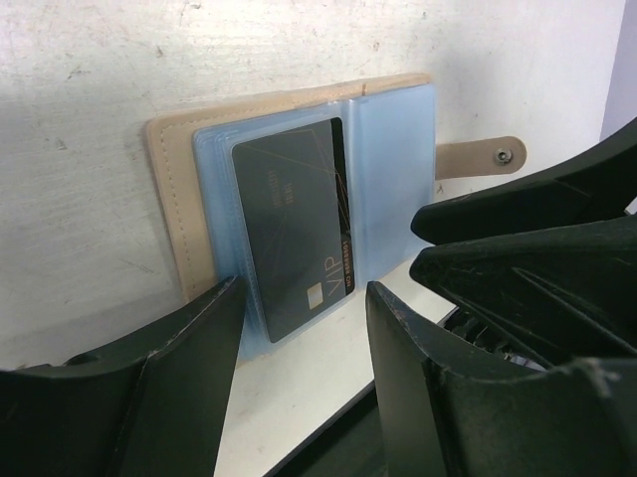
Depth-wise, which is further back, the dark credit card at 294,229 or the spot at 146,60? the dark credit card at 294,229
Tell me if the spot at 256,61 is nearer to the camera than 20 cm. (yes/no) yes
Which one's nearer, the spot at 294,315 or the spot at 221,150? the spot at 221,150
Based on this photo, what's the distance between the dark credit card at 294,229 and the spot at 221,172? approx. 4.0 cm
If you measured straight from the spot at 146,60 to the spot at 416,414 with a ruler, what would you get? approx. 11.9 cm
